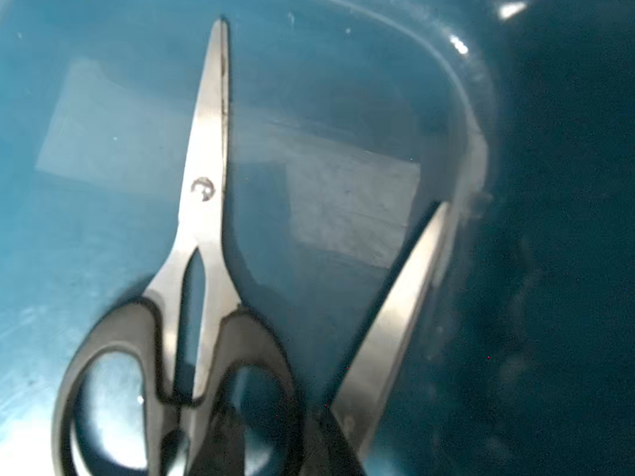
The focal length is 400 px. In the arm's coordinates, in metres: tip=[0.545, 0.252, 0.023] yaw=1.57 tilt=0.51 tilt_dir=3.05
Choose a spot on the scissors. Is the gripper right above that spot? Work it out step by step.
Scissors: at (137, 331)
Spot straight below the gripper: (283, 428)
Error right in the picture ≈ -0.034 m
Error up in the picture ≈ 0.023 m
Picture right, in the arm's axes = (cos(yaw), sin(yaw)) = (cos(1.57), sin(1.57)) = (0.001, 1.000)
Picture up, in the arm's axes = (-sin(yaw), cos(yaw)) = (-1.000, 0.001)
Move = error right × picture right + error up × picture up = -0.034 × (0.001, 1.000) + 0.023 × (-1.000, 0.001) = (-0.023, -0.034) m
New position = tip + move = (0.545, 0.252) + (-0.023, -0.034) = (0.522, 0.218) m
Distance to move = √((-0.023)² + (-0.034)²) = 0.041 m
Lined up (within 0.02 m)? 0.041 ≥ 0.02, so no
